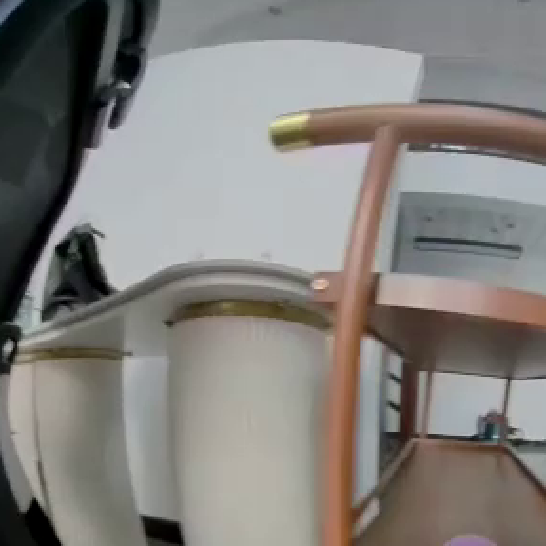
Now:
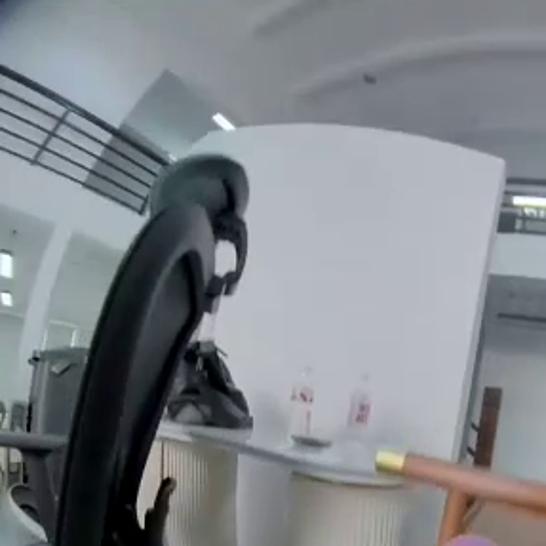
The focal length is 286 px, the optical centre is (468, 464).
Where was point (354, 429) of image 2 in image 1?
hidden
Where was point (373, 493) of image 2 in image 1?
[269, 323]
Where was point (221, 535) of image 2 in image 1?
[112, 477]
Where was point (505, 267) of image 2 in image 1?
[420, 185]
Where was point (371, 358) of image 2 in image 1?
[272, 245]
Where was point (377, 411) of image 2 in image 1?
hidden
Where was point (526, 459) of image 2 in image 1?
[455, 389]
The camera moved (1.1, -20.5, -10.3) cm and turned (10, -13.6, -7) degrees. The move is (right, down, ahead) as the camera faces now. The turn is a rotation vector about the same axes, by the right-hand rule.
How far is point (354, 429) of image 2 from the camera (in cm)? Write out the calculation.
In image 1: hidden, so can't triangulate
Depth ~ 78.6 cm
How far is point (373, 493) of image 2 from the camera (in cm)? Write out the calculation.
In image 1: (269, 323)
Lens distortion: too large to triangulate
Depth ~ 49.7 cm
